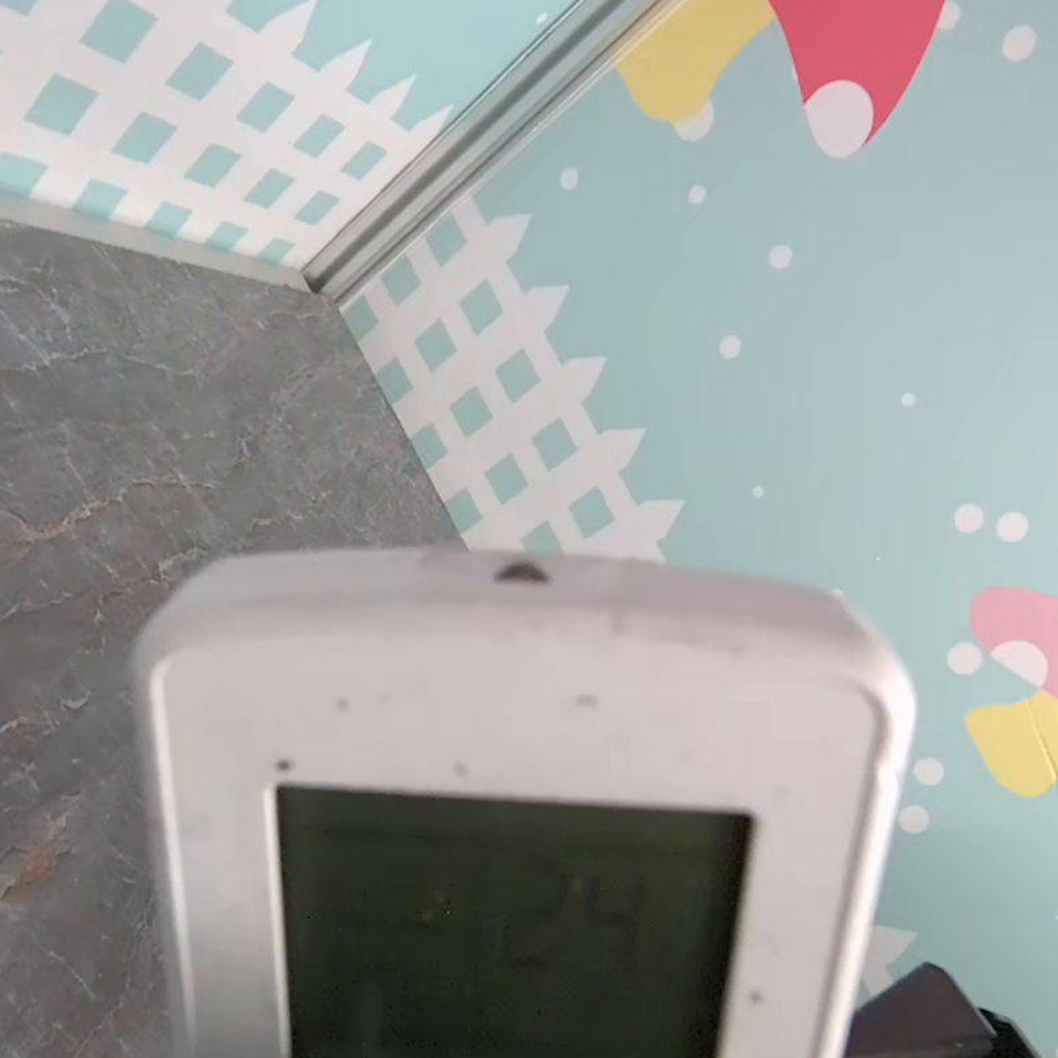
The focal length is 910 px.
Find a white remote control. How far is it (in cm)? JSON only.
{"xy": [519, 792], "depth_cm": 6.3}
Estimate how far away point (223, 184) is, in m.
0.597
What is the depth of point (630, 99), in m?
0.662
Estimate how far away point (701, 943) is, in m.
0.066
